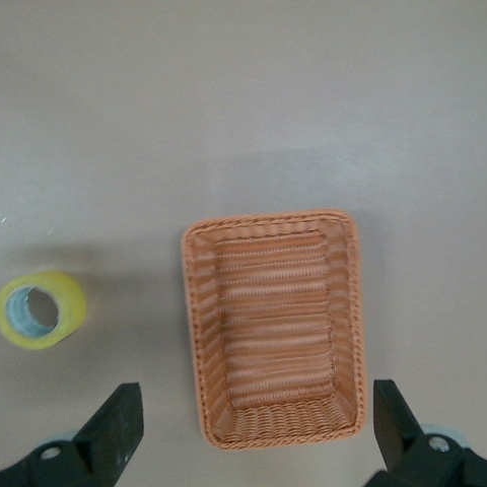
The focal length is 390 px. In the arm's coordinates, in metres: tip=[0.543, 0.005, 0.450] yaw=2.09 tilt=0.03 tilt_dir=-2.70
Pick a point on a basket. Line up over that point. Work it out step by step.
Basket: at (272, 279)
Spot straight below the gripper: (274, 260)
Error right in the image ~ -0.003 m
Error up in the image ~ -0.029 m
Image right, in the arm's axes = (cos(yaw), sin(yaw)) = (cos(2.09), sin(2.09)) = (-0.496, 0.868)
Image up, in the arm's axes = (-sin(yaw), cos(yaw)) = (-0.868, -0.496)
Move = error right * image right + error up * image up = -0.003 * (-0.496, 0.868) + (-0.029) * (-0.868, -0.496) = (0.027, 0.012) m
Target = tip + move = (0.543, 0.005) + (0.027, 0.012) = (0.570, 0.017) m
Distance to move = sqrt(0.027**2 + 0.012**2) = 0.030 m
Lined up before moving (within 0.02 m)? 0.030 >= 0.02, so no
